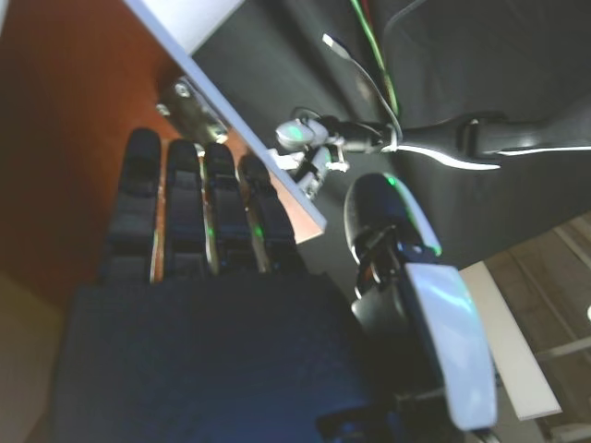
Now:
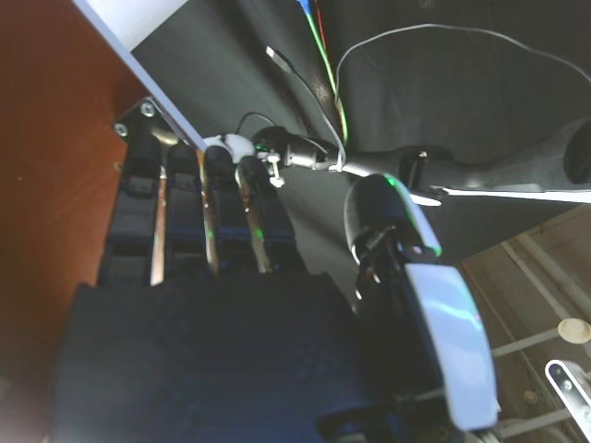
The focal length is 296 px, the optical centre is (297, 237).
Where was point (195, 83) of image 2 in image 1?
[246, 79]
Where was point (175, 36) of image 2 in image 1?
[229, 38]
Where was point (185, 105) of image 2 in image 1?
[237, 100]
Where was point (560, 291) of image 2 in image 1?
out of view
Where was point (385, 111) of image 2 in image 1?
[427, 93]
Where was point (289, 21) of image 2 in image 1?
[331, 14]
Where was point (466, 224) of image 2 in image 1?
[517, 207]
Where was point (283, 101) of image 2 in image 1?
[328, 91]
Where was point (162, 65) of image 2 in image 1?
[217, 65]
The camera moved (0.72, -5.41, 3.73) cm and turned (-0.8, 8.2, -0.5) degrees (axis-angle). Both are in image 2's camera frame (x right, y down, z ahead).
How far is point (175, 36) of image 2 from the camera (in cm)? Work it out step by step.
Same point in image 1: (229, 38)
Lens distortion: too large to triangulate
Estimated depth ~ 57.9 cm
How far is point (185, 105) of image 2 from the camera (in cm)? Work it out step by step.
Same point in image 1: (237, 100)
Lens distortion: small
With the camera's turn undone = (237, 100) rotated by (0.8, -8.2, 0.5) degrees = (192, 89)
Shift in y = 89 - 105 = -16 px
Pixels from centre = 89 - 237 = -148 px
Depth = (focal length * move down - pixels from centre * move ahead) / shift = (296 * (-5.41) - (-148) * 3.73) / (-16) = (-1601.36 - (-552.04)) / (-16) = -1049.32 / (-16) = 65.6 cm
